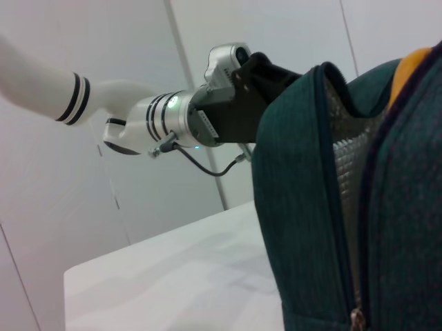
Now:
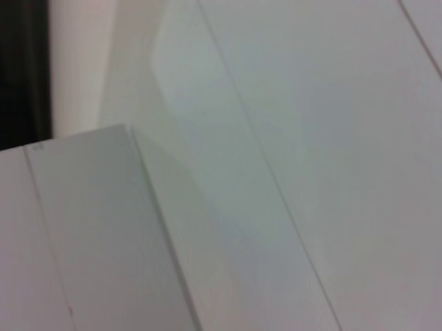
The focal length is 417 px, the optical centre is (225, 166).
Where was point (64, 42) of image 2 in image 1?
out of view
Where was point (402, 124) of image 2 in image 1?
out of view
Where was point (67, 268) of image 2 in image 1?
[70, 41]
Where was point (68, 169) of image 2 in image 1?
out of view
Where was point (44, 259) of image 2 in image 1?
[45, 29]
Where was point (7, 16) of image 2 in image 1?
out of view
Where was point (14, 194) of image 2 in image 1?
out of view
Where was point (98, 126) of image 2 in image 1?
out of view
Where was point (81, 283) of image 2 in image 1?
[85, 58]
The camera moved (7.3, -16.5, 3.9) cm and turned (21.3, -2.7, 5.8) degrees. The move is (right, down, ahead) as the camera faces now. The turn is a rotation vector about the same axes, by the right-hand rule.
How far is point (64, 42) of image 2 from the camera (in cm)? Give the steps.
In image 1: out of view, so can't triangulate
Depth ≈ 232.8 cm
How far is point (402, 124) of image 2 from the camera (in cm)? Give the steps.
In image 1: out of view, so can't triangulate
Depth ≈ 48.5 cm
